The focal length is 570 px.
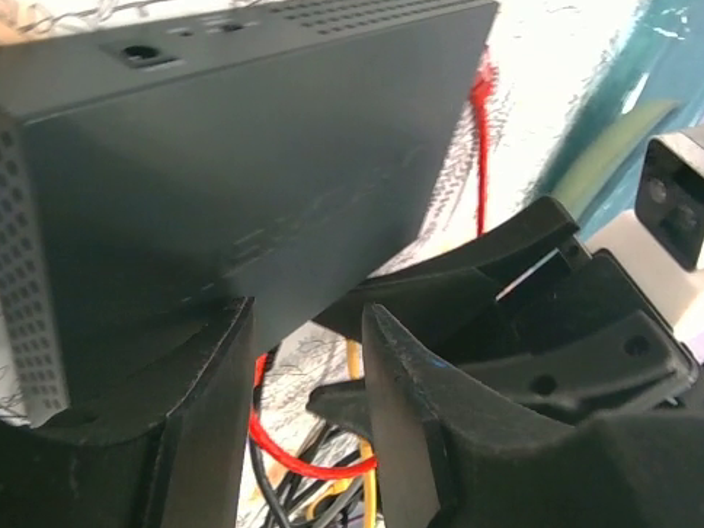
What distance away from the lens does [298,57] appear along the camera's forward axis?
0.114 m

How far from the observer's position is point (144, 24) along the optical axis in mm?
110

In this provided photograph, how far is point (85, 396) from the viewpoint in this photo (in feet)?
0.388

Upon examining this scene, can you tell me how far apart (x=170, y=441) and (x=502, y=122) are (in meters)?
0.315

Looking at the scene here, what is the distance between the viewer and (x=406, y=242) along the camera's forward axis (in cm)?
23.5

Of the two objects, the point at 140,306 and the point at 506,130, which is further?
the point at 506,130

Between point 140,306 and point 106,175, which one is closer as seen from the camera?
point 106,175

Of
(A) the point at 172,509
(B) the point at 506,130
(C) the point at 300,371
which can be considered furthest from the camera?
(B) the point at 506,130

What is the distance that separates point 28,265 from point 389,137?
0.349ft

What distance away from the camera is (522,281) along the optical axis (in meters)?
0.261

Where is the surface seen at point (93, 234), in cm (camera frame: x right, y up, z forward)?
(-4.5, 0.5, 9.6)

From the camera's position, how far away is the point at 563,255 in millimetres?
252

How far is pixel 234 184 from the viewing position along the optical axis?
0.396 feet

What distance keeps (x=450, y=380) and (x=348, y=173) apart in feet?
0.269

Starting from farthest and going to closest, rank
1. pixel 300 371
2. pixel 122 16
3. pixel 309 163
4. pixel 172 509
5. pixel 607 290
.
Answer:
pixel 300 371 > pixel 607 290 > pixel 309 163 > pixel 122 16 > pixel 172 509

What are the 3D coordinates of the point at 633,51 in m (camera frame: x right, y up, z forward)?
(0.262, 0.198, 0.540)

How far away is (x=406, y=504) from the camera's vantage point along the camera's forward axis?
0.250ft

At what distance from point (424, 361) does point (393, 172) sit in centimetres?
9.6

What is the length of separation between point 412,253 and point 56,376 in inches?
9.63

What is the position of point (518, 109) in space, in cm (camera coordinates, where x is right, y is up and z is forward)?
(10.1, 9.4, 35.1)

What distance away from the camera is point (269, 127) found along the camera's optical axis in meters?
0.120

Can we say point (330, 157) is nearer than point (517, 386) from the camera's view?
Yes

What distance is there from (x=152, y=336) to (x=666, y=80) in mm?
578
